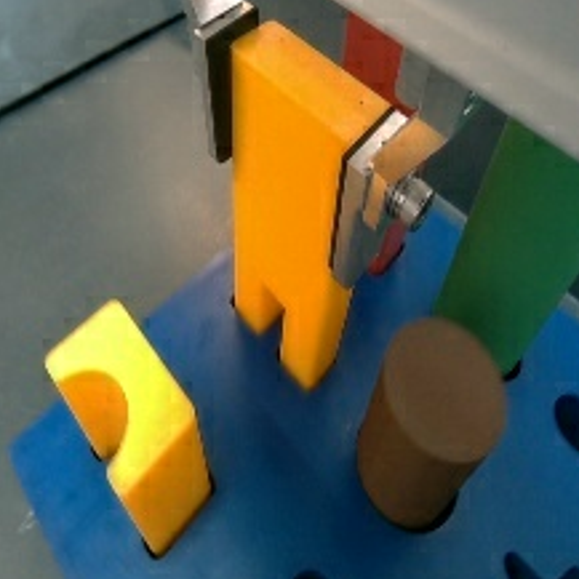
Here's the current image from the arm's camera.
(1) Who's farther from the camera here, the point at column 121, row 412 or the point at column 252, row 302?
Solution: the point at column 252, row 302
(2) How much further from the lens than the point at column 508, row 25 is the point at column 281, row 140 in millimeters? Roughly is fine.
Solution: ~68 millimeters
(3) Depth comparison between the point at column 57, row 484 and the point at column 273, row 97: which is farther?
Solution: the point at column 57, row 484
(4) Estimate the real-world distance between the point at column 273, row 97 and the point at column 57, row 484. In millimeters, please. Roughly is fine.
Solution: ~143 millimeters
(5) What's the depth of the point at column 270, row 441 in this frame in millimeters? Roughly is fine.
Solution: ~181 millimeters
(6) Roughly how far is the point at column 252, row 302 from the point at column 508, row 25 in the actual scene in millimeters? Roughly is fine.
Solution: ~147 millimeters
